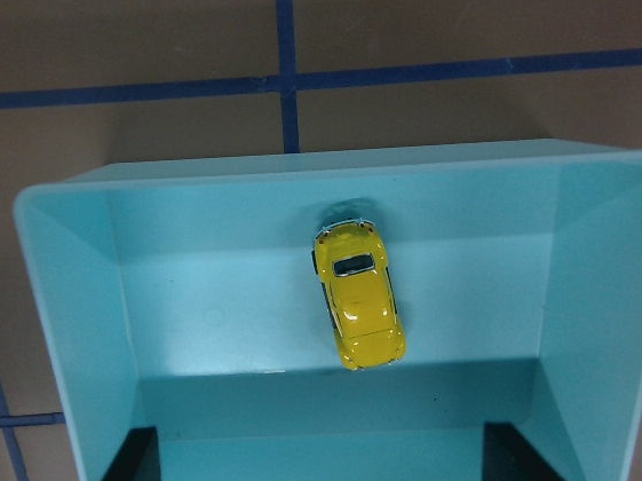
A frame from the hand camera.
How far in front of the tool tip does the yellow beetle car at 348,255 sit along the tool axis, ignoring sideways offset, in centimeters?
~17.6 centimeters.
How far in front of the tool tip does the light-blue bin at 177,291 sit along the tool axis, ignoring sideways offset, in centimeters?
~21.5 centimeters.
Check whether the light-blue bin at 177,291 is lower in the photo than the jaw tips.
No.
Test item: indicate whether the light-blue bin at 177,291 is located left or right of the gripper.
Left.
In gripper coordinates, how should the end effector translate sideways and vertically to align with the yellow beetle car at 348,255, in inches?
Right: 1.2 inches and up: 1.4 inches.
